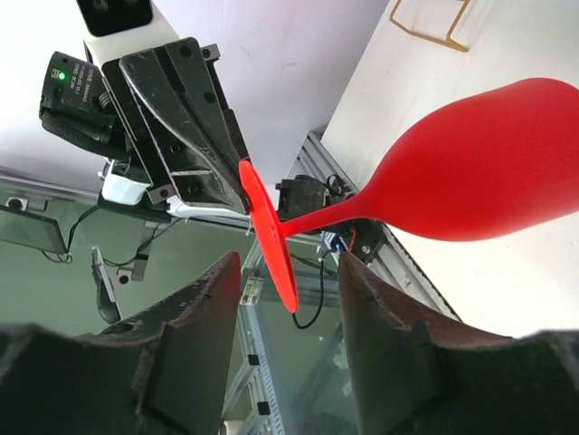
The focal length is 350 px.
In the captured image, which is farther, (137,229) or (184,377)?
(137,229)

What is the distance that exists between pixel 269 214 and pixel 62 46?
680mm

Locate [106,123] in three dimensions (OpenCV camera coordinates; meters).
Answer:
(-0.152, -0.076, 0.287)

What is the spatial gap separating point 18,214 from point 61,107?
48.8 centimetres

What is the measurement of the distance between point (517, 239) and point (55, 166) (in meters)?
0.845

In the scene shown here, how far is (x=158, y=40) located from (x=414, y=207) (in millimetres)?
195

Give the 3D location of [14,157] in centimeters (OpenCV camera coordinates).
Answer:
(-56.8, -12.3, 71.5)

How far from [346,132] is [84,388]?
2.390 feet

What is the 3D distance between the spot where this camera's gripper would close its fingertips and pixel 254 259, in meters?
0.868

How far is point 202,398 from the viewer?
3.34 inches

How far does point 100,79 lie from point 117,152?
0.066 meters

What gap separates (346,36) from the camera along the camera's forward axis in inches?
29.93

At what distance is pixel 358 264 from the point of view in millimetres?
124

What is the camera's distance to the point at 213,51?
0.247 metres

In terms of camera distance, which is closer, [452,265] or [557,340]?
[557,340]

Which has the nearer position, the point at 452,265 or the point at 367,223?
the point at 452,265

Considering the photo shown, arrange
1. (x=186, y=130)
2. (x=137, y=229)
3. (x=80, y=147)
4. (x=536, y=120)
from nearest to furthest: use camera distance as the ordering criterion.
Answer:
(x=536, y=120) < (x=186, y=130) < (x=80, y=147) < (x=137, y=229)

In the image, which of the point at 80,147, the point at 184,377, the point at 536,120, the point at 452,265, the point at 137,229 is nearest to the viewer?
the point at 184,377

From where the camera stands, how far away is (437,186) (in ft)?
0.523

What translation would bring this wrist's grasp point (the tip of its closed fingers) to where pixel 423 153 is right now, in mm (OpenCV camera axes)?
(62, -46, 12)

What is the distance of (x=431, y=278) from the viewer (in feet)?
1.535

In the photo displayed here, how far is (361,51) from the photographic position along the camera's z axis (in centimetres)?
78.7

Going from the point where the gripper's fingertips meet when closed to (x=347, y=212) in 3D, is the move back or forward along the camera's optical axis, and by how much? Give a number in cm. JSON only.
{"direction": "forward", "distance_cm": 2.3}

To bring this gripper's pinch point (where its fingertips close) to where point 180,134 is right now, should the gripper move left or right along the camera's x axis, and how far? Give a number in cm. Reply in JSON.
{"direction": "left", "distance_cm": 6.4}

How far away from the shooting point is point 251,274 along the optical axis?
100.4 centimetres

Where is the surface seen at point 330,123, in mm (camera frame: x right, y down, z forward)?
(86, -210, 792)

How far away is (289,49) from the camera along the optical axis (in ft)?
2.455
